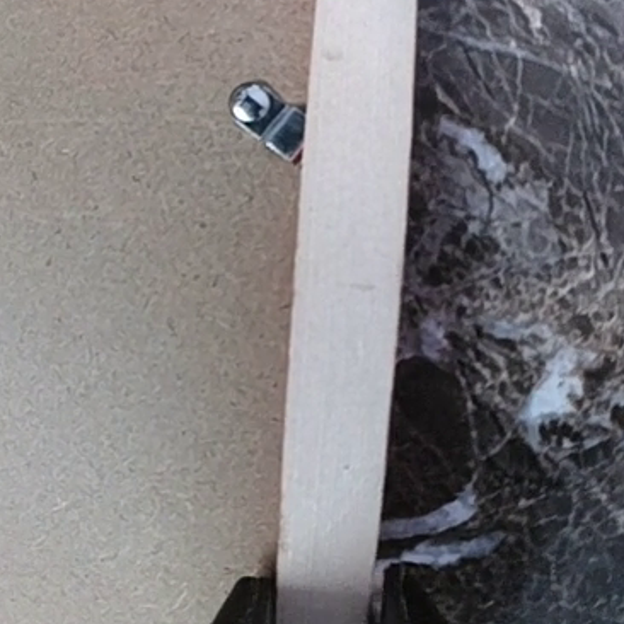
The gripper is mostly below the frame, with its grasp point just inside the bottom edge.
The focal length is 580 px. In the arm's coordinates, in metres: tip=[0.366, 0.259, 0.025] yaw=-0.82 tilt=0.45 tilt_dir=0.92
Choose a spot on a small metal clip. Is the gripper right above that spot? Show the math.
Small metal clip: pixel (263, 115)
Spot straight below the gripper: (327, 599)
Offset right in the picture ≈ -0.009 m
Offset up in the picture ≈ 0.082 m
Picture right, in the arm's axes = (cos(yaw), sin(yaw)) = (cos(-0.82), sin(-0.82)) = (0.682, -0.731)
Picture up, in the arm's axes = (-sin(yaw), cos(yaw)) = (0.731, 0.682)
Move = offset right × picture right + offset up × picture up = -0.009 × (0.682, -0.731) + 0.082 × (0.731, 0.682) = (0.054, 0.063) m
New position = tip + move = (0.366, 0.259) + (0.054, 0.063) = (0.420, 0.322) m
Distance to move = √(0.054² + 0.063²) = 0.083 m
Lined up (within 0.02 m)? 0.083 ≥ 0.02, so no
